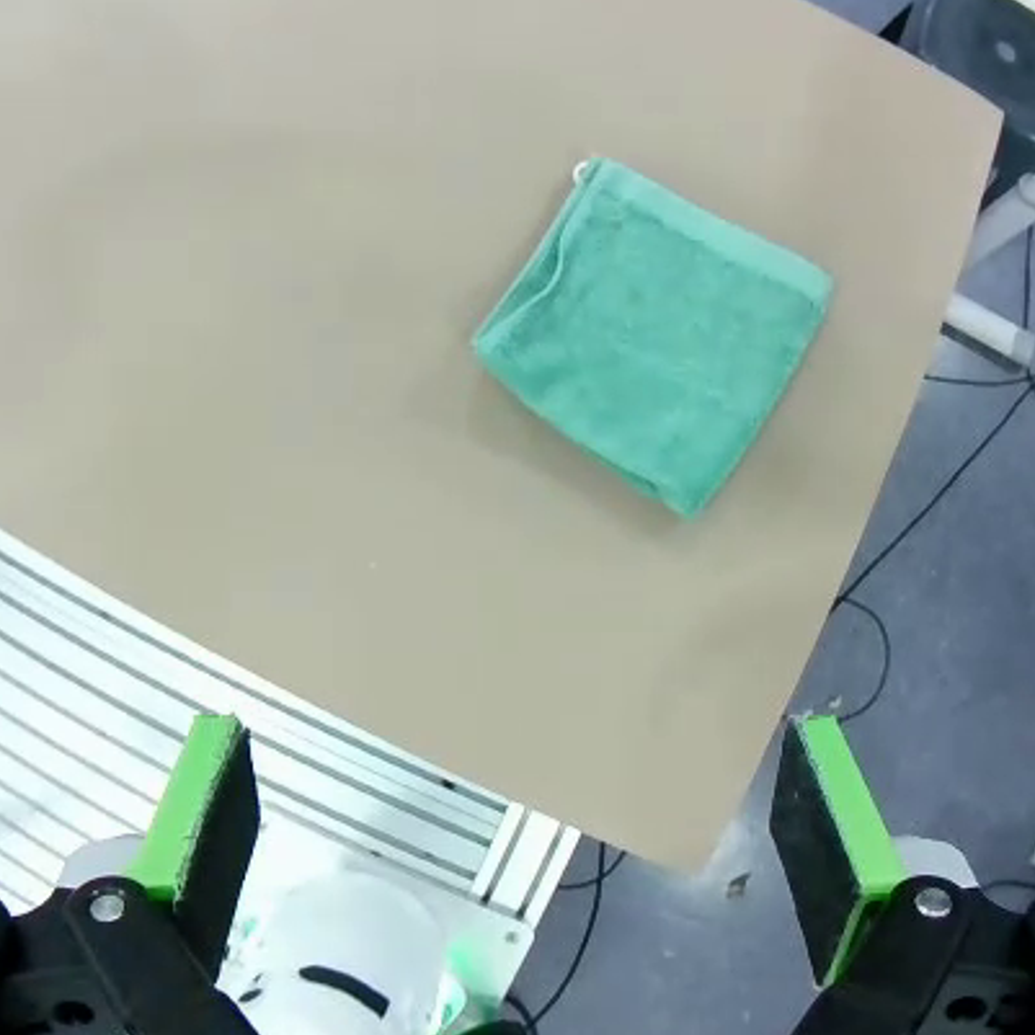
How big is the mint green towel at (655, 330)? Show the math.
Physical size ≈ 17.2 cm
Opposite edges: (535, 255), (773, 405)
Size in the image = √((773 - 535)² + (405 - 255)²) = 281 px
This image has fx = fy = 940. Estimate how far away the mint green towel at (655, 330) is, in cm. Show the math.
Depth = focal length · physical size / size in the image = 940 · 17.2 / 281 = 57.5 cm
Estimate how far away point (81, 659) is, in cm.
68.9
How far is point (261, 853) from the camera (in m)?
0.665
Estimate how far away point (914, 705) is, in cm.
144.0
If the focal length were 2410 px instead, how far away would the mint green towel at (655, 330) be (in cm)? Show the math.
Depth = focal length · physical size / size in the image = 2410 · 17.2 / 281 = 147.5 cm
